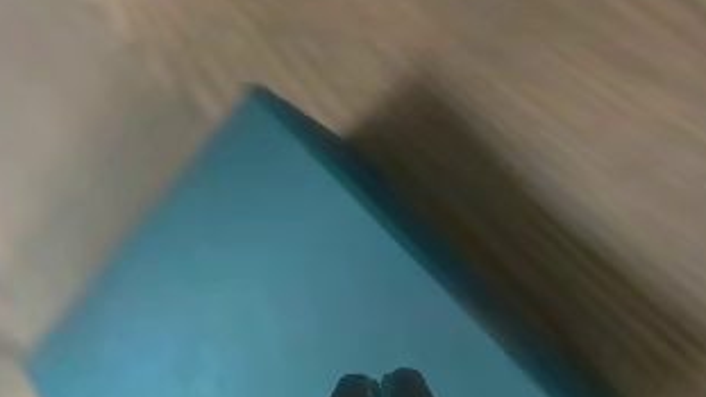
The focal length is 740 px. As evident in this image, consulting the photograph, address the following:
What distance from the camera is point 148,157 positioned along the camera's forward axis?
0.480 m

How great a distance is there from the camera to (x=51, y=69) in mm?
554

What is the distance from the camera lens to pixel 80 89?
531 mm

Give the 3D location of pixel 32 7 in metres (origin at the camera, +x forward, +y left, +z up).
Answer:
(0.586, 0.256, 0.153)

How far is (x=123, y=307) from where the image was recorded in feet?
1.133

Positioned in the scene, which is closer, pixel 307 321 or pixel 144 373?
pixel 307 321

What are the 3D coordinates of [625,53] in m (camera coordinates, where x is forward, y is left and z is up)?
(0.345, -0.130, 0.070)

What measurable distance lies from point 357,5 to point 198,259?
0.186 metres

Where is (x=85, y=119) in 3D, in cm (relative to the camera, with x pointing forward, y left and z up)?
(52.1, 18.9, 5.7)

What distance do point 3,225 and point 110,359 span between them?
245mm

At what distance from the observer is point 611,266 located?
326 mm

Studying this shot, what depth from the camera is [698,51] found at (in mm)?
330

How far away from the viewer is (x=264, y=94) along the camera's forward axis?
345mm

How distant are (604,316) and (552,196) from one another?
0.197 feet

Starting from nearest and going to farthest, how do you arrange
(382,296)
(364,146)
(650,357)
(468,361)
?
(468,361) → (382,296) → (650,357) → (364,146)

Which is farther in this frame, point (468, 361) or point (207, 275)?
point (207, 275)

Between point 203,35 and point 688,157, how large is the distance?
1.019 feet

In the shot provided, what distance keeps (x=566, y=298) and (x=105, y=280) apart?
0.706 feet

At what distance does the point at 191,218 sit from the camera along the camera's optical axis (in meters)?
0.338

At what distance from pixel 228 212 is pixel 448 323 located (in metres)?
0.115

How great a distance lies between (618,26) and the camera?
350 mm

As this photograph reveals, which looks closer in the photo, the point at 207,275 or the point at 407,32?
the point at 207,275

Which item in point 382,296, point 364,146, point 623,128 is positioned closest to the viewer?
point 382,296
